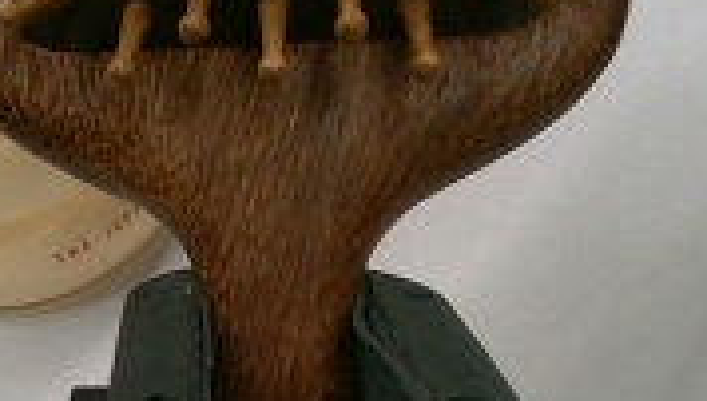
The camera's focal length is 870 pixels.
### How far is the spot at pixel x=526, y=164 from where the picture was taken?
29.1 cm

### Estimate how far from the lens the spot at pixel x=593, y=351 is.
22.8 cm

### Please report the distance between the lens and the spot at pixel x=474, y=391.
7.6 cm

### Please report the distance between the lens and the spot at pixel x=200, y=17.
8.5 cm

